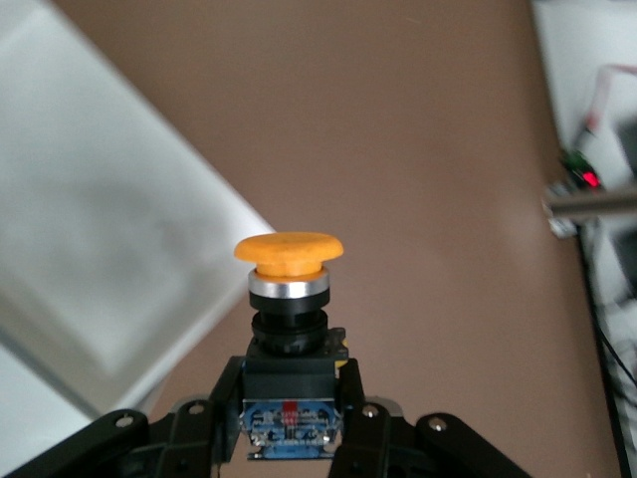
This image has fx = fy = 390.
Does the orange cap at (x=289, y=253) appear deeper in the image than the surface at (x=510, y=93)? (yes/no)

no

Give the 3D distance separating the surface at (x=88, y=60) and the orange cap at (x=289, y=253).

284 millimetres

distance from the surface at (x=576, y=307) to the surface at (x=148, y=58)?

730 millimetres

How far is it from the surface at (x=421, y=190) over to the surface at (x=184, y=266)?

368 millimetres

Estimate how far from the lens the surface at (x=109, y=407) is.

346 millimetres

